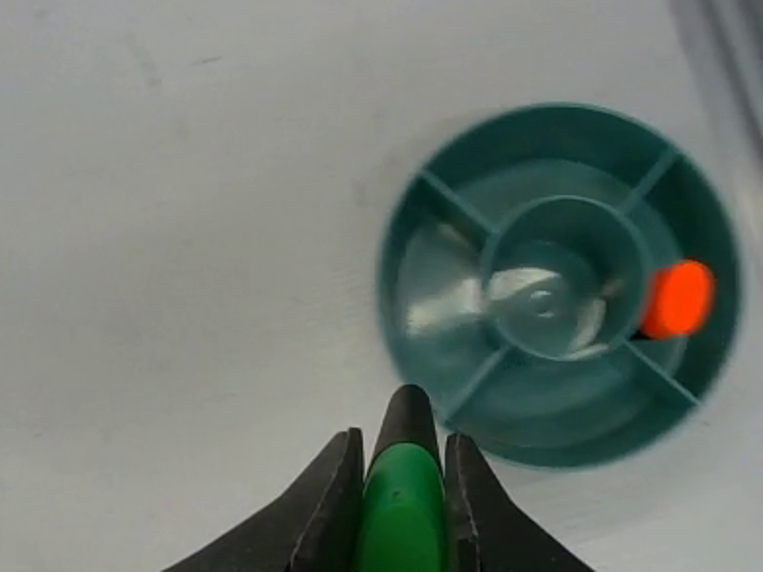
Prompt: Does the orange cap at (682, 297) fit in 1 cm of space side to side? (yes/no)
Response: No.

Prompt: For the orange cap at (682, 297) and the round teal plastic organiser cup, whose distance to the camera is larger?
Response: The round teal plastic organiser cup.

Prompt: what's the real distance the round teal plastic organiser cup at (564, 254) to the orange cap at (682, 297)
In cm, please.
Response: 10.9 cm.

